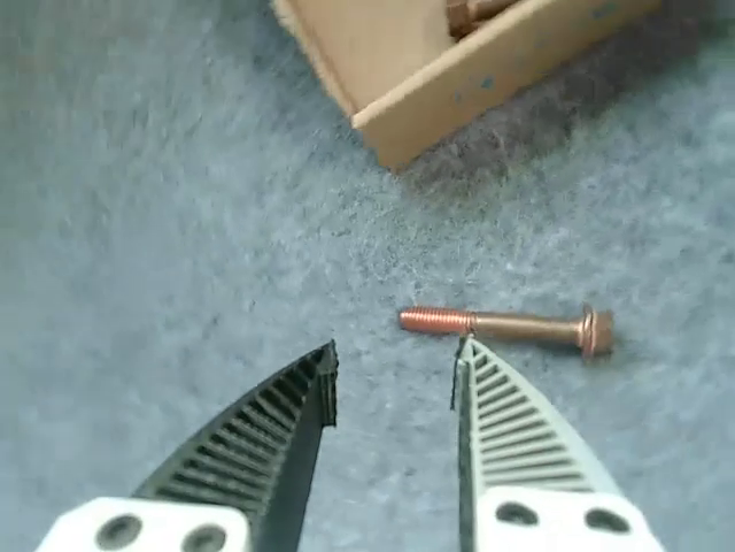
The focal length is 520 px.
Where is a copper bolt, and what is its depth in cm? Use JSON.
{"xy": [590, 332], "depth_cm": 17.9}
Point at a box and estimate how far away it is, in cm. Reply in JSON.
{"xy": [407, 83], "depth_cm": 16.2}
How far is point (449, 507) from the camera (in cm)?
19.5
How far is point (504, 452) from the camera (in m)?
0.091
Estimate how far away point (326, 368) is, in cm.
12.0
